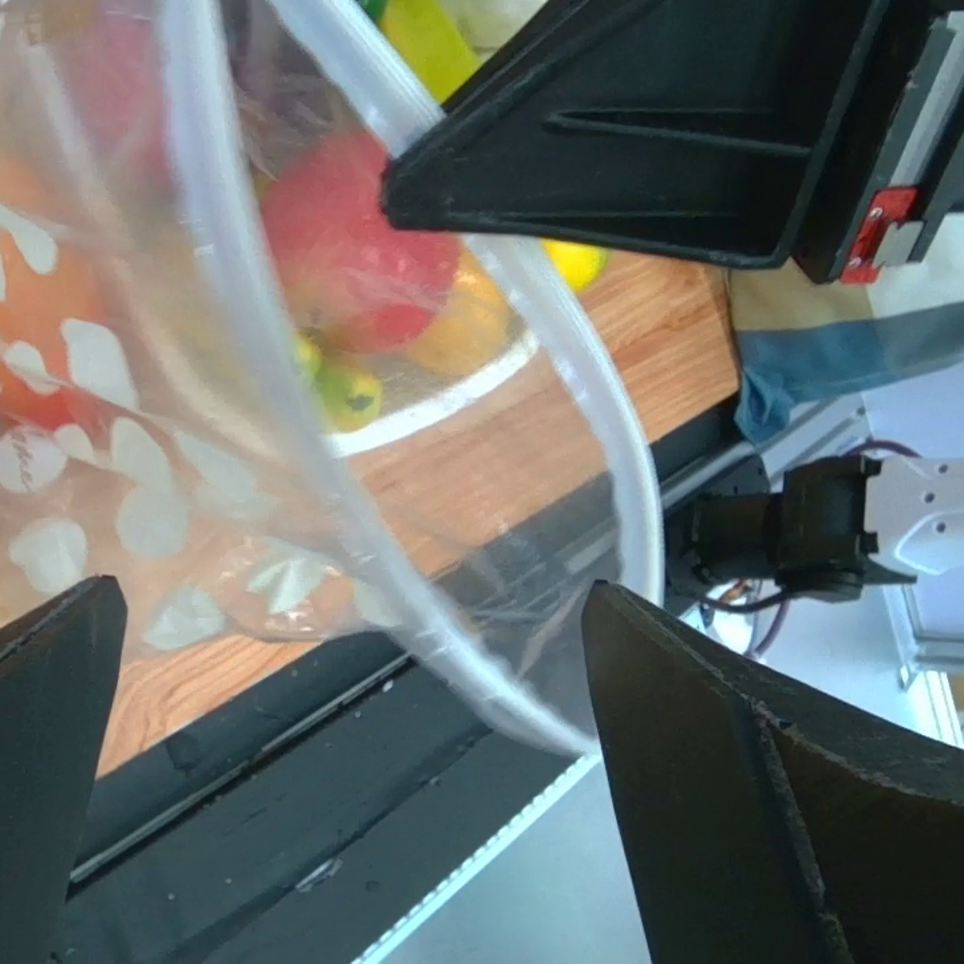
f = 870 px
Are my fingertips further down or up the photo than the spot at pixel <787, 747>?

up

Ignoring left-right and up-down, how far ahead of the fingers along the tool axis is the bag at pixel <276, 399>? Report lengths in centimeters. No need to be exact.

3

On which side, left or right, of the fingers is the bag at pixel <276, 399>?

left

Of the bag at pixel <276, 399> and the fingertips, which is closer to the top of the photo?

the bag at pixel <276, 399>

